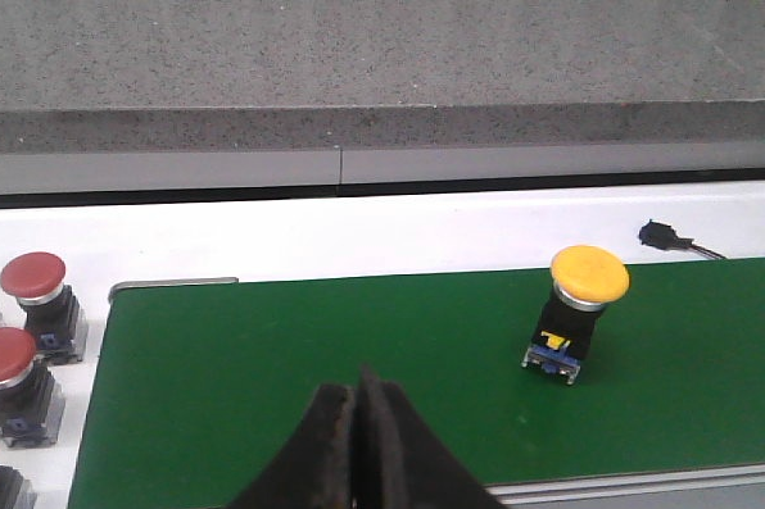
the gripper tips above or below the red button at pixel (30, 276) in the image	below
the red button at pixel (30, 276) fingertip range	34 centimeters
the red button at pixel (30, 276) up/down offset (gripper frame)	down 6 centimeters
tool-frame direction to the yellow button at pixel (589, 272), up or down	down
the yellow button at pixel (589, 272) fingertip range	25 centimeters
